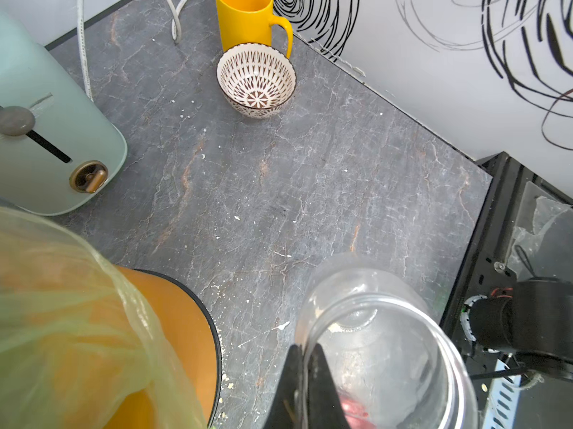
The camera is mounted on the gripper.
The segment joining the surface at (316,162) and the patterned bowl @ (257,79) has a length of 16.1 cm.
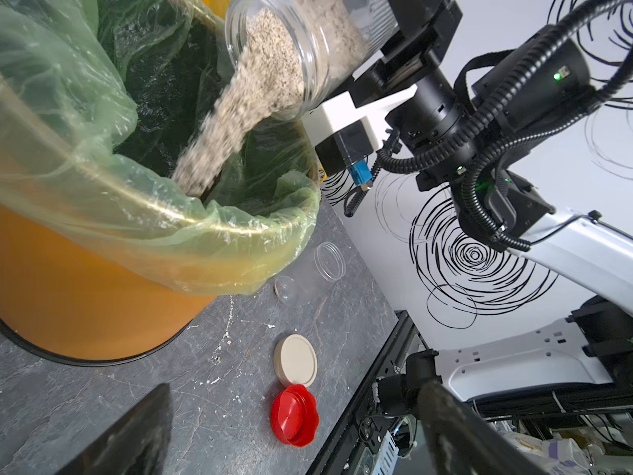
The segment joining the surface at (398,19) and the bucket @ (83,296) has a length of 27.9 cm.
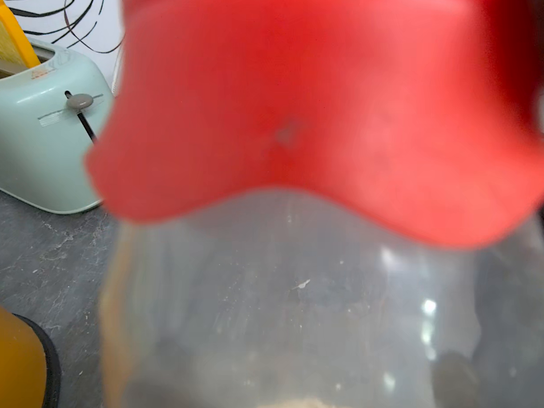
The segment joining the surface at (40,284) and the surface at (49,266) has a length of 2.2 cm.
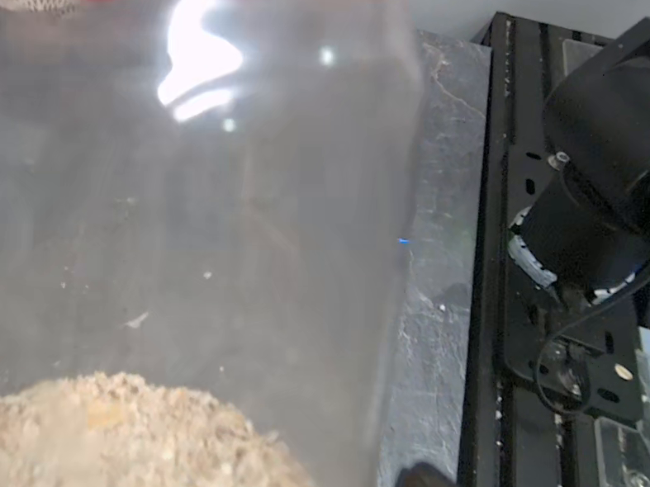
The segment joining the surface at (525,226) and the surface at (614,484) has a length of 14.2 cm.
